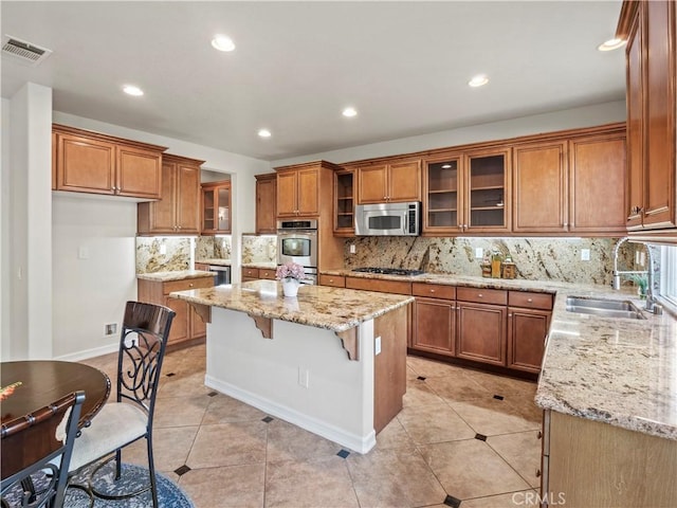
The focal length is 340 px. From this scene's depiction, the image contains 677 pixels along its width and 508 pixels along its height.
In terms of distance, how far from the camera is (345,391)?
232cm

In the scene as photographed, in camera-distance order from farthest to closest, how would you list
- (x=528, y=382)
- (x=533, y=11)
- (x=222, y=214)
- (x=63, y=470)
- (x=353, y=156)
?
(x=222, y=214) > (x=353, y=156) > (x=528, y=382) > (x=533, y=11) > (x=63, y=470)

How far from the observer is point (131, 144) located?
381 cm

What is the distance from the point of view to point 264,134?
446 cm

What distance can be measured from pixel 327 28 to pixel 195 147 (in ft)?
11.0

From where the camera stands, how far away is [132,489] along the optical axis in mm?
1920

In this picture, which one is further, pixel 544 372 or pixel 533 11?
pixel 533 11

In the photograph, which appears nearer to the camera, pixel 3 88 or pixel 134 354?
pixel 3 88

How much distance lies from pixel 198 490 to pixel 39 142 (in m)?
3.18

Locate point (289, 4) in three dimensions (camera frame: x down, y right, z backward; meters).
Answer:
(-1.43, -0.28, -1.97)

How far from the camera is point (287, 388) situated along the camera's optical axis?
264 cm

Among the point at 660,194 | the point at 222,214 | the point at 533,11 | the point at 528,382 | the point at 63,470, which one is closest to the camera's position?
the point at 63,470

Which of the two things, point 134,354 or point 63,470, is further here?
point 134,354

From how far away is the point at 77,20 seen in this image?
212cm

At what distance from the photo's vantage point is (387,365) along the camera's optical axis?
2.52m

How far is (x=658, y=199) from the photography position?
127 centimetres

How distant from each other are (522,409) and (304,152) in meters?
4.42

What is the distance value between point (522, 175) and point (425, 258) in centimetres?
150

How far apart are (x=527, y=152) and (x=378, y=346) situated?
105 inches

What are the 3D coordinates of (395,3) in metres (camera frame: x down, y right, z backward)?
(-1.43, 0.32, -1.96)

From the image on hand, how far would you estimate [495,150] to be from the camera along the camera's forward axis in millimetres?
3729

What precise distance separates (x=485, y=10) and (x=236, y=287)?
268cm

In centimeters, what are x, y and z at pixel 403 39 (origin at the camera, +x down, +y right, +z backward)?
(-144, 44, -232)
